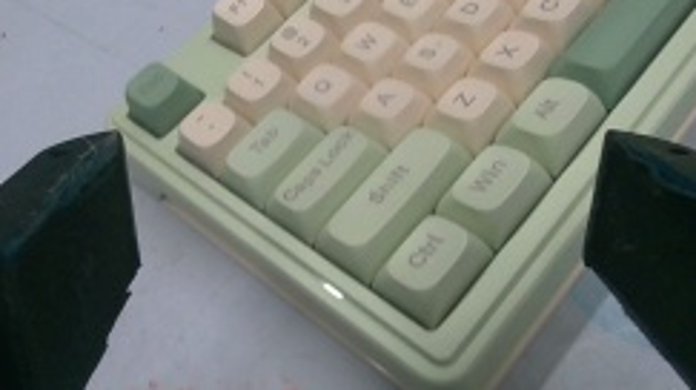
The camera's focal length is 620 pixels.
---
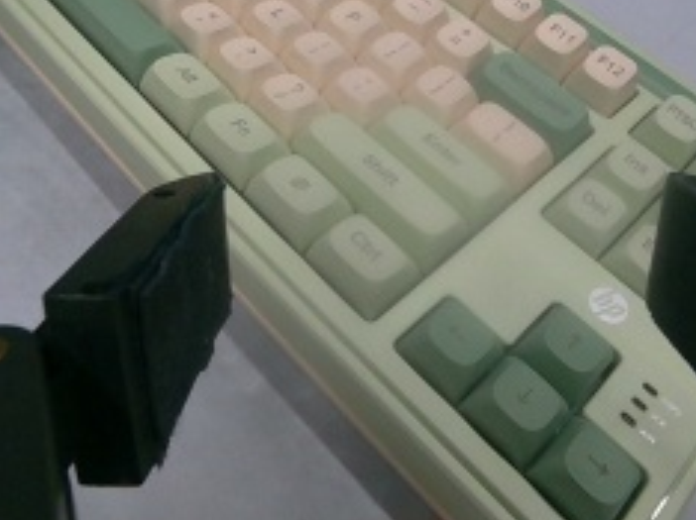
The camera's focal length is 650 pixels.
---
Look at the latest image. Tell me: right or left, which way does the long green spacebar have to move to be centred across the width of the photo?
Right

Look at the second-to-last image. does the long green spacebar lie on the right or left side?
Right

